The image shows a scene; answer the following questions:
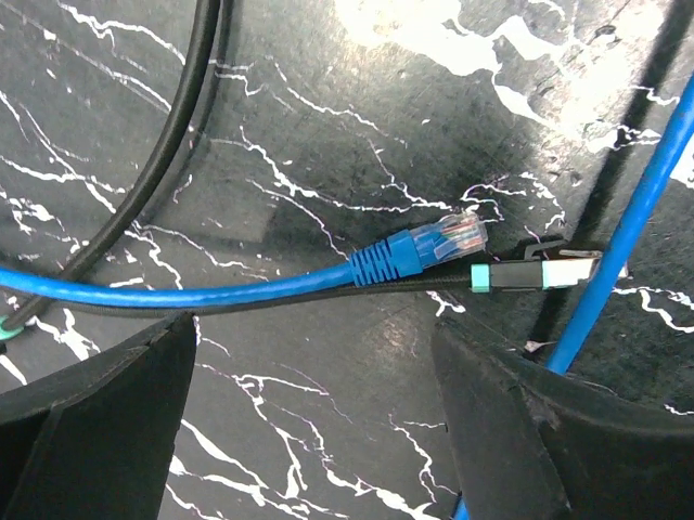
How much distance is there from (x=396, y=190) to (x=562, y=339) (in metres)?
0.07

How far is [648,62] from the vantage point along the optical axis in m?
0.13

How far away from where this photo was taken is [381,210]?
0.16m

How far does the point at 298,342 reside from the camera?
18.5 cm

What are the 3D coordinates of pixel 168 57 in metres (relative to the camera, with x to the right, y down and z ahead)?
(-0.059, -0.067, 0.152)

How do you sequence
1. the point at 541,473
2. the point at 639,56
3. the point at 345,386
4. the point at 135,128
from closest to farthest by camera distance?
the point at 541,473 < the point at 639,56 < the point at 135,128 < the point at 345,386

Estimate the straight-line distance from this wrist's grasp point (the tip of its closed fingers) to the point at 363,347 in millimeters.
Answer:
39

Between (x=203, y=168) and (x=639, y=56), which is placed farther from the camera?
(x=203, y=168)

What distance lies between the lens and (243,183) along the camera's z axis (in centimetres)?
16.4

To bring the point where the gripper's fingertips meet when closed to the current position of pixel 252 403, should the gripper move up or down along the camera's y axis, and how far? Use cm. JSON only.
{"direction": "down", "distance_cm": 4.4}

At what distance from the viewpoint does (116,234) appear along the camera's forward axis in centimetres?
17.6

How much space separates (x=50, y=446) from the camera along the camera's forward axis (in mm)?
66

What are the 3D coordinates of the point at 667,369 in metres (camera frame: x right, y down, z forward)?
(0.107, 0.037, 0.162)

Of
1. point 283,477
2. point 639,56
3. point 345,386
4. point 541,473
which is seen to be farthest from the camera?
point 283,477

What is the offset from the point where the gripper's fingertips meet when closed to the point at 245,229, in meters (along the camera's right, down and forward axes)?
(-0.026, -0.030, 0.022)

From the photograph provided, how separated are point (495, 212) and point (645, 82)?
5.2cm

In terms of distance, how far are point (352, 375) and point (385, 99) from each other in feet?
0.34

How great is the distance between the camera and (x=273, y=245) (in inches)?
6.72

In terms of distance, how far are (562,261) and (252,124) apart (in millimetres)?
107

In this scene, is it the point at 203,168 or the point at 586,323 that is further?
the point at 203,168

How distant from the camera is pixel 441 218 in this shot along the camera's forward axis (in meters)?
0.16

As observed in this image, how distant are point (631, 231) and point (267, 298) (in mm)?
108

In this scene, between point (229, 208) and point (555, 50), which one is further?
point (229, 208)

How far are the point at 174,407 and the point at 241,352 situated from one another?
0.223 feet

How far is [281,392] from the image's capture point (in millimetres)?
196

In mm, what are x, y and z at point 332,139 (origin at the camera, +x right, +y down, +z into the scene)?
(-5, -39, 152)

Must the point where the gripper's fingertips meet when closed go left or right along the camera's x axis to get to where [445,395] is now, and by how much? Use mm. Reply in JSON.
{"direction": "right", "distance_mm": 39}
